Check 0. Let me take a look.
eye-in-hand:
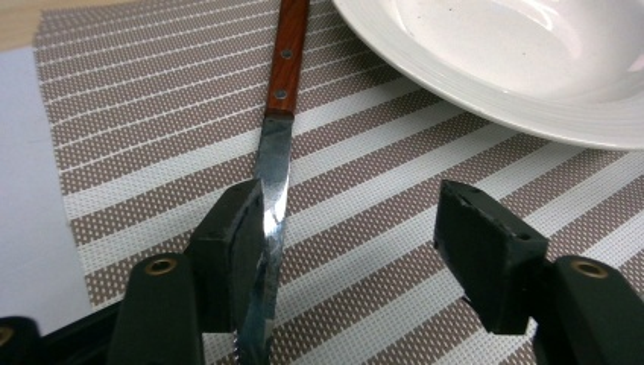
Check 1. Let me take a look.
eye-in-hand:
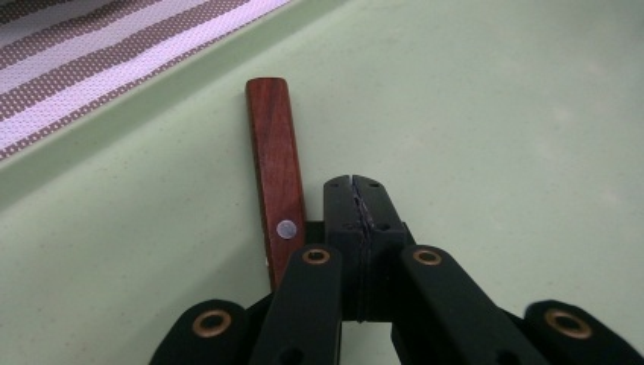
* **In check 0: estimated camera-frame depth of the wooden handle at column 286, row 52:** 16 centimeters
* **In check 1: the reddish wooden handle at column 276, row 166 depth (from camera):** 12 centimeters
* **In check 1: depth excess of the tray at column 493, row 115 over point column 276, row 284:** 5 centimeters
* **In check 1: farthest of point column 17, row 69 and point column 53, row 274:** Point column 17, row 69
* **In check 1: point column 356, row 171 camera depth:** 13 centimeters
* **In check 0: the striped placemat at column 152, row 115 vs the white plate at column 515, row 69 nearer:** The striped placemat
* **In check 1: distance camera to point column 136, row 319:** 10 centimeters
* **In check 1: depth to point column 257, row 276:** 11 centimeters
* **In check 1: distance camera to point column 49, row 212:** 11 centimeters
